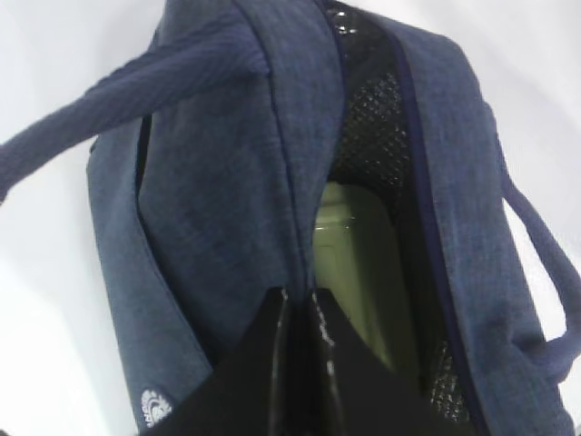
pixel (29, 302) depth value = 204 mm
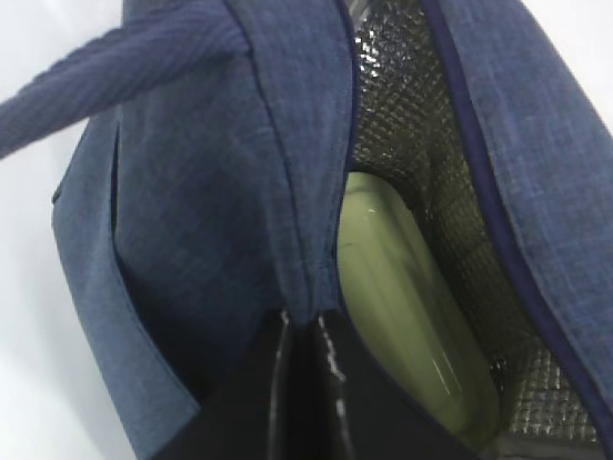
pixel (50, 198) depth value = 258 mm
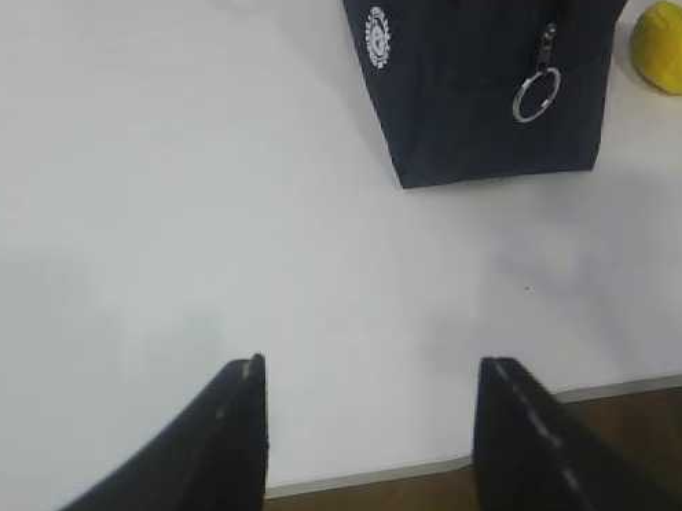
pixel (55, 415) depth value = 304 mm
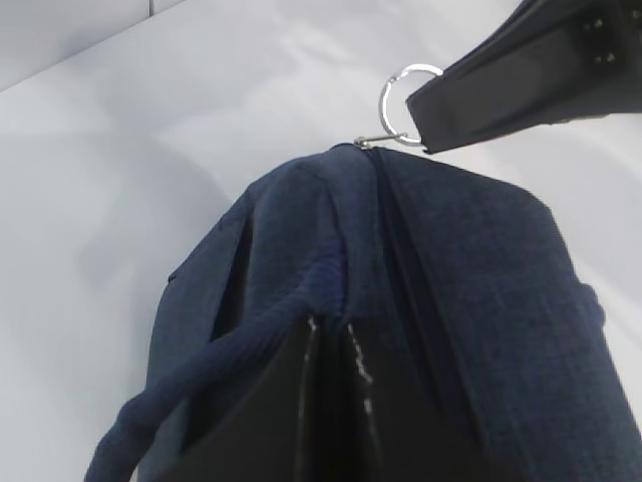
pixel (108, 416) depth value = 240 mm
